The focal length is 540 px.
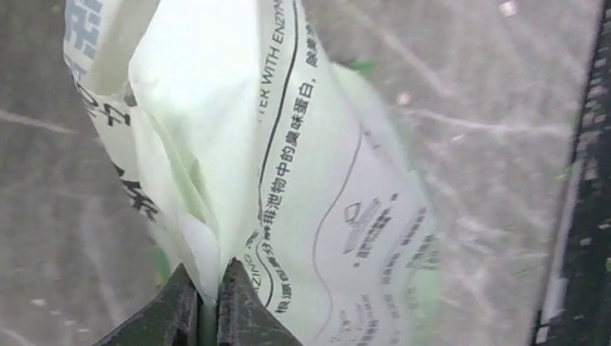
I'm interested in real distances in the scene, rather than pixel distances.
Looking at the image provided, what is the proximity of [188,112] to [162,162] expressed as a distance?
0.013 m

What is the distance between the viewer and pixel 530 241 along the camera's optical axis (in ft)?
1.301

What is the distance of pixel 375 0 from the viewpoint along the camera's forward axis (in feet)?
1.232

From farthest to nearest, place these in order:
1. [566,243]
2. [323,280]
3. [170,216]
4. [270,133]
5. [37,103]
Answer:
[566,243], [37,103], [323,280], [270,133], [170,216]

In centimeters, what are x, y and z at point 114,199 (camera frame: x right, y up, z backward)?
(-11.4, -1.6, -31.1)

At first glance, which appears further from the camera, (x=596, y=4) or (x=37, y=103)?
(x=596, y=4)

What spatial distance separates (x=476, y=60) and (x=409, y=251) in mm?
211

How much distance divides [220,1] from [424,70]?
0.277m

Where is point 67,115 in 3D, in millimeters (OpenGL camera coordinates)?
(-141, 34, -307)

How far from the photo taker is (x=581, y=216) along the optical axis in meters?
0.411

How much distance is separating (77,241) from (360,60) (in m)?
0.214

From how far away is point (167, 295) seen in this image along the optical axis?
0.354 ft

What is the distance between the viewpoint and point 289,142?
6.50 inches

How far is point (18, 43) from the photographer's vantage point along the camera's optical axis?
0.992ft

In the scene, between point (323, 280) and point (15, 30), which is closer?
point (323, 280)

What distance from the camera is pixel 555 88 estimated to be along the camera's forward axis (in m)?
0.414

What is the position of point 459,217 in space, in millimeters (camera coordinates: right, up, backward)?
(103, -31, -381)

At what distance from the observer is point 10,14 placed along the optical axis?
0.993ft

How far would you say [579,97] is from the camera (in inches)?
16.51

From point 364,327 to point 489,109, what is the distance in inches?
9.34

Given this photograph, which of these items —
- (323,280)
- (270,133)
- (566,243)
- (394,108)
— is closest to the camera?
(270,133)

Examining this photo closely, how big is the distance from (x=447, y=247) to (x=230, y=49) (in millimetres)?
286

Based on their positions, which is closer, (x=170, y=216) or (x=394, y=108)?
(x=170, y=216)
